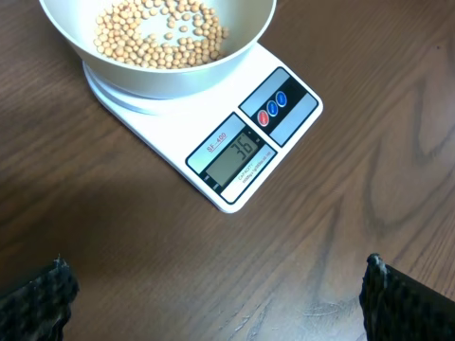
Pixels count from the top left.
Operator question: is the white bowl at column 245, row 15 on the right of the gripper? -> yes
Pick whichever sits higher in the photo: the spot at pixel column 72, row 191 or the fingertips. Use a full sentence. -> The spot at pixel column 72, row 191 is higher in the photo.
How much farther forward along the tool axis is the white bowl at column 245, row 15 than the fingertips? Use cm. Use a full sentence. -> Along the gripper's pointing direction, the white bowl at column 245, row 15 lies ahead of the fingertips by 22 centimeters.
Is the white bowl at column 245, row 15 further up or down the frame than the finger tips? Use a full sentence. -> In the frame, the white bowl at column 245, row 15 appears further up.
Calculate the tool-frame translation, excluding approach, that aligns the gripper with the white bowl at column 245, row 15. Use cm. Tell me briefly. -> It's 2 centimeters right and 8 centimeters up.
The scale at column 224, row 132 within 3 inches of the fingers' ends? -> no
